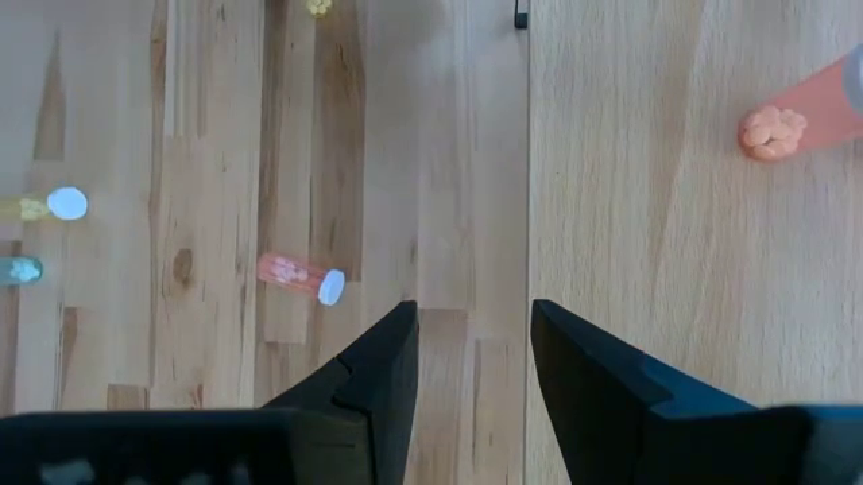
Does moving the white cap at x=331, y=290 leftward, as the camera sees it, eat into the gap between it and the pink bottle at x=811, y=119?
no
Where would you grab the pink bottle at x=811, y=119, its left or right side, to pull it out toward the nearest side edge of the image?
right
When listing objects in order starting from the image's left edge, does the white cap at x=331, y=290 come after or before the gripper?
before
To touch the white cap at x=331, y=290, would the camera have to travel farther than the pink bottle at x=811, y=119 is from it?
yes
